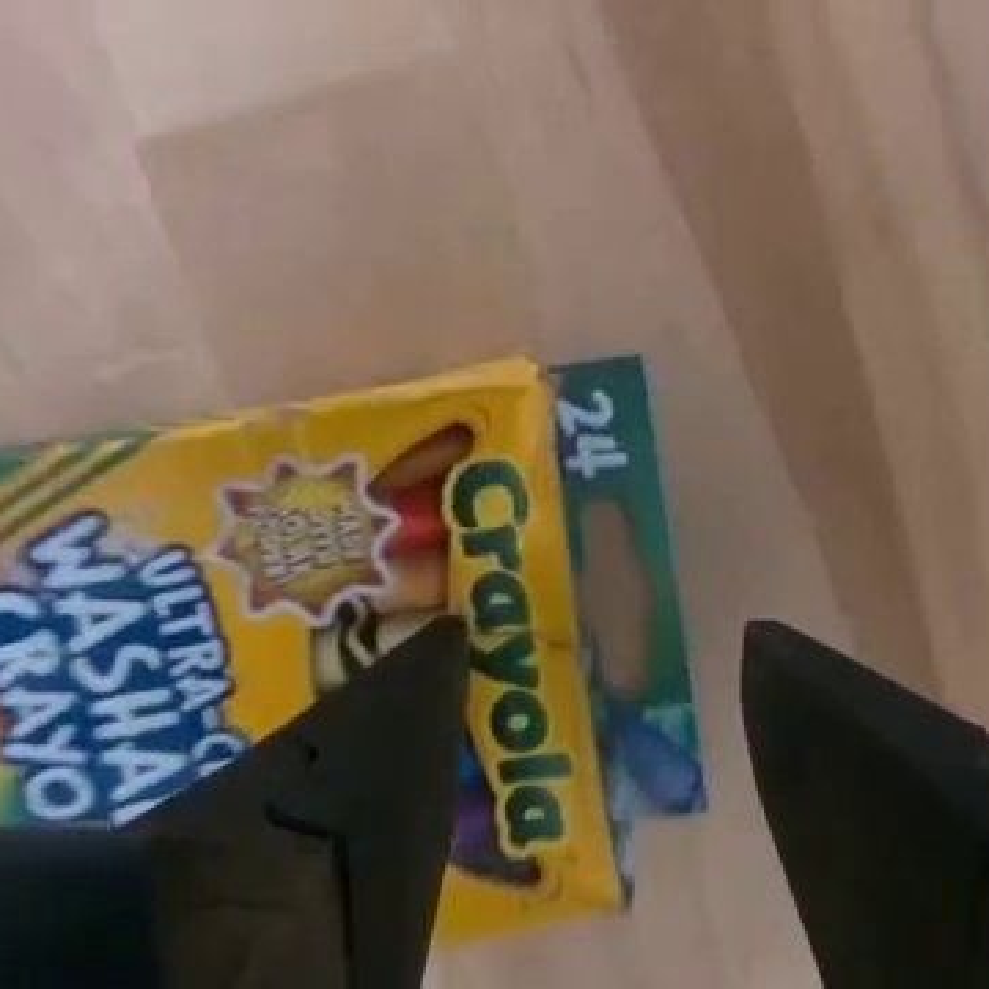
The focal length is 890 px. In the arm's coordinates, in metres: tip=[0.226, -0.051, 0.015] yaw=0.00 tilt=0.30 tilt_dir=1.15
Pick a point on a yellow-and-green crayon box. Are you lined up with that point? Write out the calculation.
Yellow-and-green crayon box: at (6, 633)
Spot straight below the gripper: (588, 608)
Gap right in the picture ~ -0.074 m
Gap up in the picture ~ 0.002 m
Picture right, in the arm's axes = (cos(yaw), sin(yaw)) = (cos(0.00), sin(0.00)) = (1.000, 0.000)
Picture up, in the arm's axes = (-sin(yaw), cos(yaw)) = (0.000, 1.000)
Move = gap right * picture right + gap up * picture up = -0.074 * (1.000, 0.000) + 0.002 * (0.000, 1.000) = (-0.074, 0.002) m
New position = tip + move = (0.226, -0.051) + (-0.074, 0.002) = (0.152, -0.049) m
Distance to move = sqrt((-0.074)**2 + 0.002**2) = 0.074 m
Lined up (within 0.02 m)? 0.074 >= 0.02, so no
